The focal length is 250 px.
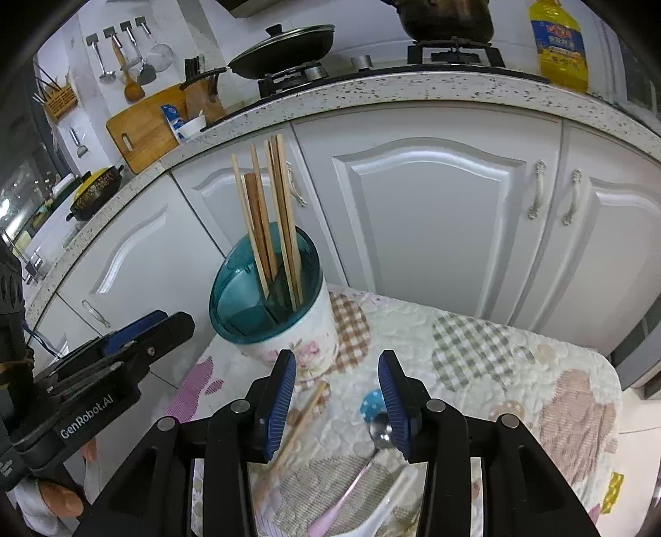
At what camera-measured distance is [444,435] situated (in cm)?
6.6

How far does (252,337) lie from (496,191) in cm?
40.3

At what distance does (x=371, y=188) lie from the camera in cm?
42.6

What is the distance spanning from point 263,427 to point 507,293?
1.888ft

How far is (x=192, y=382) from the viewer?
0.32 metres

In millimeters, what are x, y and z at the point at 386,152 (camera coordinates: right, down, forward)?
(86, -226, 358)

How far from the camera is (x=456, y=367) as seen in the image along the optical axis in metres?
0.24

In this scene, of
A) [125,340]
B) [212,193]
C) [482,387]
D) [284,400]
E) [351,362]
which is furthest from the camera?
[212,193]

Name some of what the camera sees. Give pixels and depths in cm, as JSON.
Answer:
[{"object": "patterned cloth", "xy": [496, 364], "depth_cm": 22.8}, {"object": "metal spoon", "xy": [380, 432], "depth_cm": 21.7}, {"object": "white floral utensil holder", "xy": [289, 335], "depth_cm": 20.4}, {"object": "white spoon", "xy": [384, 508], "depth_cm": 16.9}]

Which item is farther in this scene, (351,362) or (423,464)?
(351,362)

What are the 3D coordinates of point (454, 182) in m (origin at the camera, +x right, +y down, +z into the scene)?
(0.193, -0.178, 0.347)

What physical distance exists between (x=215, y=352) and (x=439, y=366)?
310 millimetres

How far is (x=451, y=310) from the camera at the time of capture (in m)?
0.59

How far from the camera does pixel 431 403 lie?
8.5cm

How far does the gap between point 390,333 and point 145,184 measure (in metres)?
0.68

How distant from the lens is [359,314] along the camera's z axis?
324 mm

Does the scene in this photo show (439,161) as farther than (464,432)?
Yes

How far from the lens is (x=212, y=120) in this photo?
0.73 metres
